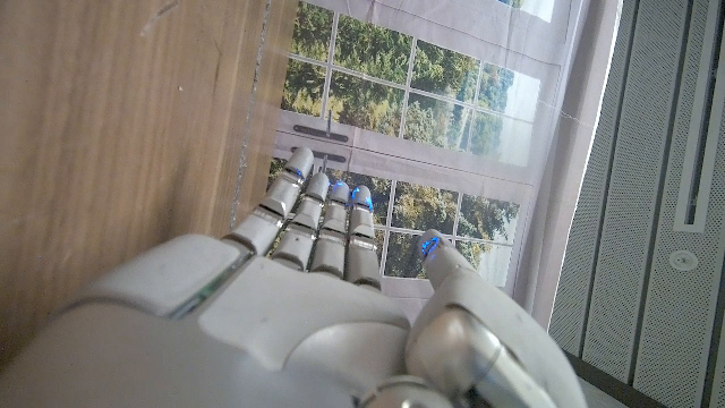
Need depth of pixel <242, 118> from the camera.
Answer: 284 mm
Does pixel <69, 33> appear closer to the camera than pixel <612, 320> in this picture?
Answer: Yes
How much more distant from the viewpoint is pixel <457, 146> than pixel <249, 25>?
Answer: 425 mm
